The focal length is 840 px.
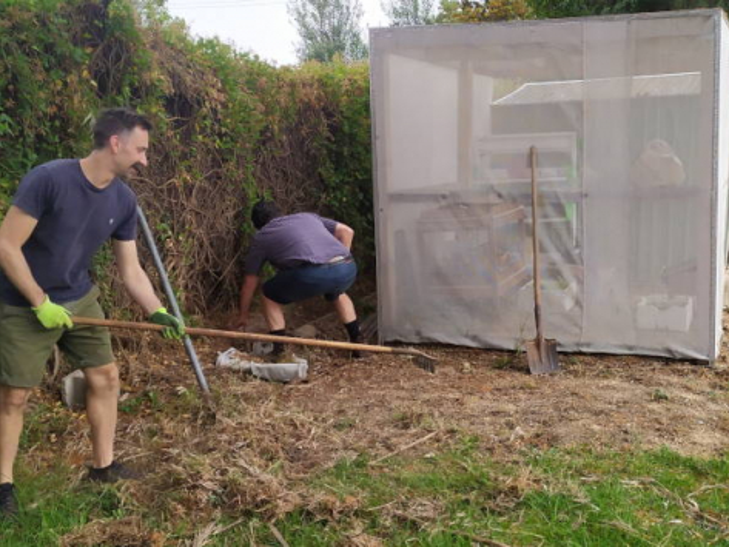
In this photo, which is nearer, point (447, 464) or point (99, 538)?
point (99, 538)

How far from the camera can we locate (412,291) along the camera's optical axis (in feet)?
23.2

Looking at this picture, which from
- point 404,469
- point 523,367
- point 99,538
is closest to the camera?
point 99,538

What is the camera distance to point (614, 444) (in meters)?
4.51

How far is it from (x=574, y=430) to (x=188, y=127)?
3.64 meters

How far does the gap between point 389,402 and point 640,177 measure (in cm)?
260

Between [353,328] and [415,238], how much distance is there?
0.91 m

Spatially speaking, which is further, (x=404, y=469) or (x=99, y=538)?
(x=404, y=469)

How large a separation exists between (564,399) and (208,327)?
9.91ft

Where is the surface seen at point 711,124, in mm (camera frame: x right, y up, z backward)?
(2512, 1084, -5962)

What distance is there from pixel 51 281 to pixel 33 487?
989 millimetres

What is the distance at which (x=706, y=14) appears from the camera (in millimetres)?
5873

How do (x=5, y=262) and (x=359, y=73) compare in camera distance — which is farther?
(x=359, y=73)

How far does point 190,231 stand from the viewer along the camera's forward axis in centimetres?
657

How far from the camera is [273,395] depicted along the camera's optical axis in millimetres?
5457

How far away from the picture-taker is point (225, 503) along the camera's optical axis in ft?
12.4

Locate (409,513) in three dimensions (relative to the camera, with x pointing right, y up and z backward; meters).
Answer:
(0.20, -1.05, -3.66)

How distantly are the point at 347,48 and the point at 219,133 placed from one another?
35025mm

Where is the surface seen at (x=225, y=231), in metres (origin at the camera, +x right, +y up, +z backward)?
(-1.14, 0.34, -7.00)

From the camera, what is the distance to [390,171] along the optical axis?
22.7ft

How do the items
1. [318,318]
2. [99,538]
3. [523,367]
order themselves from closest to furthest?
[99,538] → [523,367] → [318,318]

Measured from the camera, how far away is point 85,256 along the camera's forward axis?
3992mm

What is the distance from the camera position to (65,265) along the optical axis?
386 centimetres
